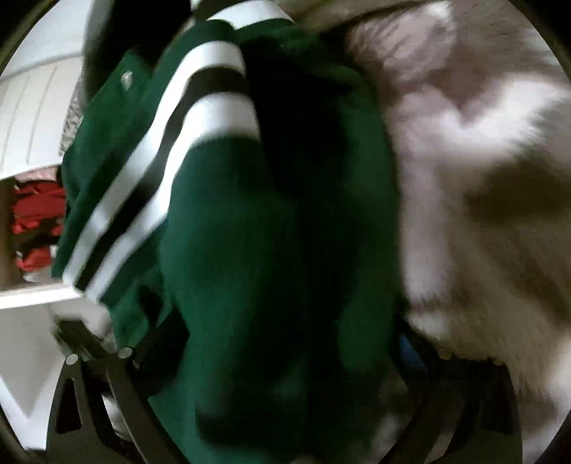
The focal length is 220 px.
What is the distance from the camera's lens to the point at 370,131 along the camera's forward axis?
7.5 cm

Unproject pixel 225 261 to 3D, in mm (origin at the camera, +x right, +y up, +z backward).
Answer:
(-14, -5, -54)

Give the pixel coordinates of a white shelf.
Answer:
[39,293]

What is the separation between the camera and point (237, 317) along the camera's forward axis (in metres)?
0.051

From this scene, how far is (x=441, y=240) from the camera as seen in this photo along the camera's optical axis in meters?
0.063

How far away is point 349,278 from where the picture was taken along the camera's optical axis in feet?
0.237

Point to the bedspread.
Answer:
[481, 161]

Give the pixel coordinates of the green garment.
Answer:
[249, 232]

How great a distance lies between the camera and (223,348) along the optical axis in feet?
0.165

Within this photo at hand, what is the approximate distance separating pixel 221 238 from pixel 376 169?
2.40 inches

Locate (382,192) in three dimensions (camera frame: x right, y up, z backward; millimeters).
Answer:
(38, 18, -73)

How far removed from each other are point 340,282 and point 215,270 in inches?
1.66

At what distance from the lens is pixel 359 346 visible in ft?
0.224

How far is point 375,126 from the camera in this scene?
2.97 inches

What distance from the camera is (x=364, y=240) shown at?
2.90 inches
